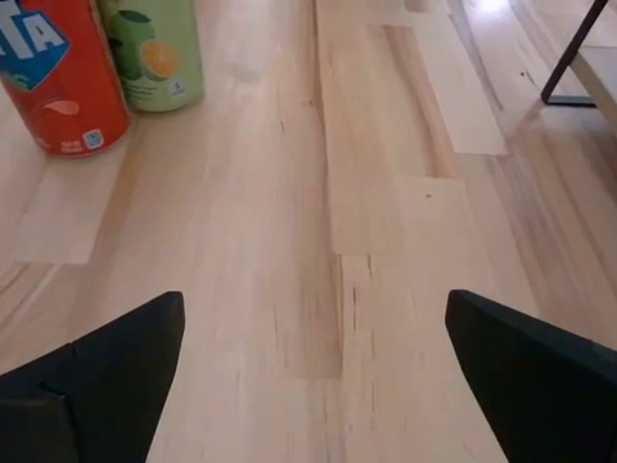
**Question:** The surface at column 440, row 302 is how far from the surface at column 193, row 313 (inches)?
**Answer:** Roughly 5.3 in.

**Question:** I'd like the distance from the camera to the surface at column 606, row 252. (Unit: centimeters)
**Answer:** Roughly 26.6 cm.

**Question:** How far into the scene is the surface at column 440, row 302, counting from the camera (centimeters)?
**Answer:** Roughly 23.4 cm.

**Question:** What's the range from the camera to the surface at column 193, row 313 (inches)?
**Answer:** Roughly 8.5 in.

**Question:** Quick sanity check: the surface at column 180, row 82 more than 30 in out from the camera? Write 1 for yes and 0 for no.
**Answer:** 0

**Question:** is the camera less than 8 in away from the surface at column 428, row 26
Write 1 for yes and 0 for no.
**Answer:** 0

